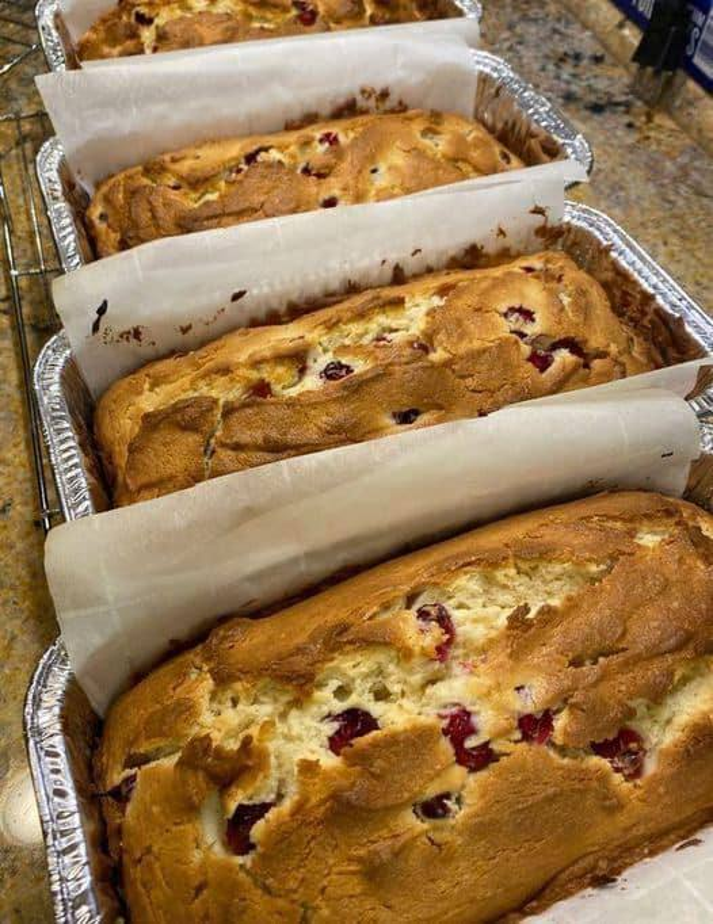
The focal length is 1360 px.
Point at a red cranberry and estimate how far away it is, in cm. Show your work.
Position in the image: (460, 737)
Opposite edges: (450, 710), (483, 768)
Size in the image = √((483 - 450)² + (768 - 710)²) = 67 px
Real size ≈ 1.7 cm
Depth = focal length · real size / size in the image = 1360 · 1.7 / 67 = 34.5 cm
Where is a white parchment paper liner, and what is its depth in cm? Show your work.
Position in the image: (339, 519)
Opposite edges: (57, 606), (691, 411)
Size in the image = √((691 - 57)² + (606 - 411)²) = 663 px
Real size ≈ 19.3 cm
Depth = focal length · real size / size in the image = 1360 · 19.3 / 663 = 39.6 cm
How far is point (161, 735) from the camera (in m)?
0.363
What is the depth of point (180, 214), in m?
0.478
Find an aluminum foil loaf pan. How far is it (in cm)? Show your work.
Position in the image: (492, 107)
Opposite edges: (45, 205), (557, 111)
Size in the image = √((557 - 45)² + (205 - 111)²) = 521 px
Real size ≈ 20.2 cm
Depth = focal length · real size / size in the image = 1360 · 20.2 / 521 = 52.7 cm
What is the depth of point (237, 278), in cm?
46.0
